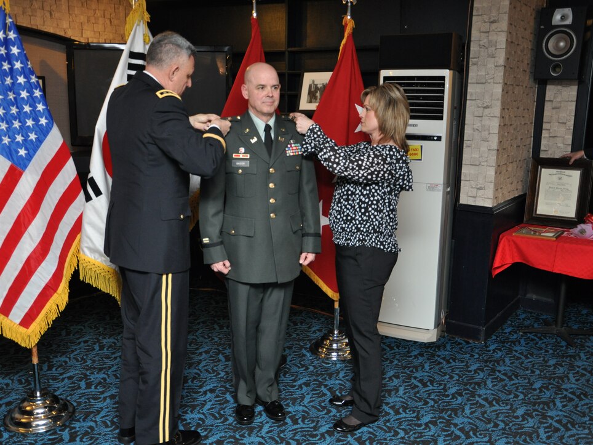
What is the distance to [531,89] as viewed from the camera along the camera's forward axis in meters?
4.00

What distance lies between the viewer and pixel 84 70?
4029 mm

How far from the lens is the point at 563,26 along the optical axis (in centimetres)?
374

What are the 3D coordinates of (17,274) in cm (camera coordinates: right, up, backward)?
(-130, -24, -276)

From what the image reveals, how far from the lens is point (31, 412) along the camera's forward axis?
2736 mm

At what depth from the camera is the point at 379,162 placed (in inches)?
95.6

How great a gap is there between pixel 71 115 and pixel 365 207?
2555 mm

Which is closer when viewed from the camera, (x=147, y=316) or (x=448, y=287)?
(x=147, y=316)

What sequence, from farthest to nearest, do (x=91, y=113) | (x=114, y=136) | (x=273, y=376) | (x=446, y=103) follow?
1. (x=91, y=113)
2. (x=446, y=103)
3. (x=273, y=376)
4. (x=114, y=136)

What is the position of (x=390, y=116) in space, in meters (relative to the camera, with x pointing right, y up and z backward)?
(0.39, 0.44, -2.50)

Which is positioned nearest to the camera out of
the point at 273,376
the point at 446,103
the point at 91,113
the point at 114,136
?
the point at 114,136

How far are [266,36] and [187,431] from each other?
11.4 ft

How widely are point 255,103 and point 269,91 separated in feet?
0.26

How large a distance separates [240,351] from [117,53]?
2329 millimetres

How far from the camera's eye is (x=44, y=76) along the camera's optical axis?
416cm

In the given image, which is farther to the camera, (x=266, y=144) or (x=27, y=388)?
(x=27, y=388)

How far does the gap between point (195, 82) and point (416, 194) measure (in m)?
1.61

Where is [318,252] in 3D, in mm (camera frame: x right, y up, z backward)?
(103, -136, -2762)

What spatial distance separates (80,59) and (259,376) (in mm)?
2549

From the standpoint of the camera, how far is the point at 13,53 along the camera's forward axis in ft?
8.82

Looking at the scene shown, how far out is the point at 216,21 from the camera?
522cm

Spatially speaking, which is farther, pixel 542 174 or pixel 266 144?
pixel 542 174

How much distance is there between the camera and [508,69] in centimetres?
353
